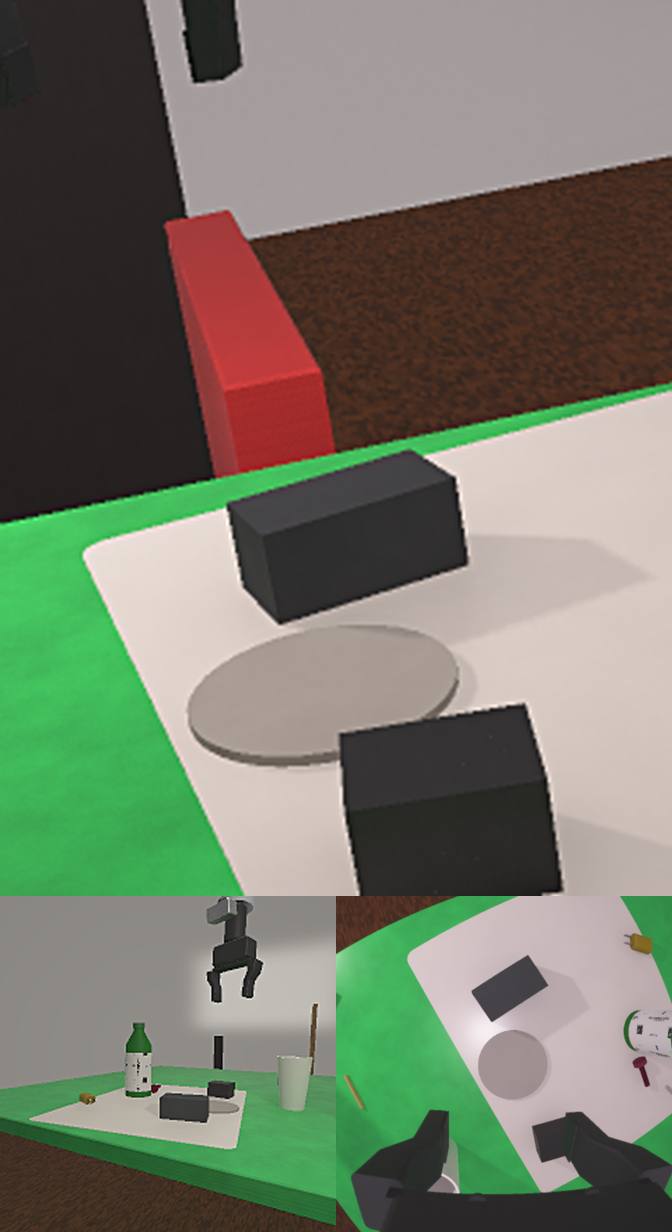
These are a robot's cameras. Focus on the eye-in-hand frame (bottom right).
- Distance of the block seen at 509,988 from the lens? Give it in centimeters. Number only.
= 29.8
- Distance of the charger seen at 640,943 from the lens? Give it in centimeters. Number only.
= 32.3
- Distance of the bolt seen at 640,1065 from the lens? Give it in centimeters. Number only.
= 35.4
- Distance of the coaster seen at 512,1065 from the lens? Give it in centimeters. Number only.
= 35.1
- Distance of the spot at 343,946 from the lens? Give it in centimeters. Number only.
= 96.5
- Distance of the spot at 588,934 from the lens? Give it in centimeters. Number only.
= 33.3
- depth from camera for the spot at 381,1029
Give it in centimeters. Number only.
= 32.7
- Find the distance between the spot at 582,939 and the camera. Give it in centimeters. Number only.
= 33.4
